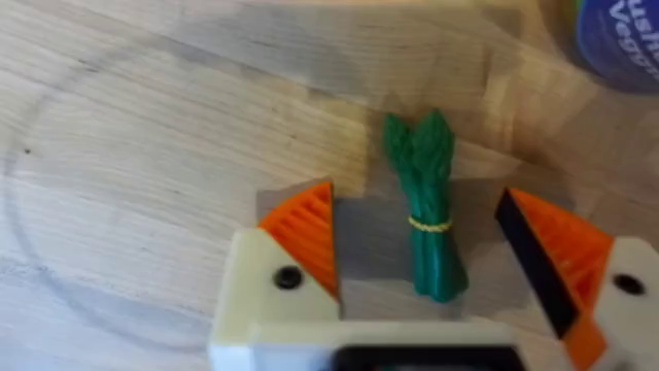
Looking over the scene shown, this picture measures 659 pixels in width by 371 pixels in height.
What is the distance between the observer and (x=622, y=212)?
0.669 feet

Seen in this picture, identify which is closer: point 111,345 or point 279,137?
point 279,137

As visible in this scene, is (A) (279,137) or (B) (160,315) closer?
(A) (279,137)

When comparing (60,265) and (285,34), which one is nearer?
(285,34)

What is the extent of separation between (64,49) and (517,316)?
278mm

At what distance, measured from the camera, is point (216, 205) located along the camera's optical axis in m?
0.199

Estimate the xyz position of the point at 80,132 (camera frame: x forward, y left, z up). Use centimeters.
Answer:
(18.8, 12.3, 2.8)

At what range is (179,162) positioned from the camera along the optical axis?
0.192 m

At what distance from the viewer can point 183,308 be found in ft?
0.703

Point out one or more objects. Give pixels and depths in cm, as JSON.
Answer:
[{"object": "vegetable", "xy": [429, 207], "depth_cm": 17.6}]

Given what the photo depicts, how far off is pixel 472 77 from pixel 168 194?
16.5 centimetres

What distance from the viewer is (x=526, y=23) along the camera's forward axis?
17.8 cm

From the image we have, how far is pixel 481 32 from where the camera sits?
0.179 m

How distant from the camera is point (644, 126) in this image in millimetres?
192

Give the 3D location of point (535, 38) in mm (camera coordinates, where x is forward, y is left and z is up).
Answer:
(180, -101, 72)

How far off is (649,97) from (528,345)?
0.494ft

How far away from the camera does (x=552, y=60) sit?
18.3 centimetres

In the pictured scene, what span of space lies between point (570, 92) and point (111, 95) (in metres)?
0.227
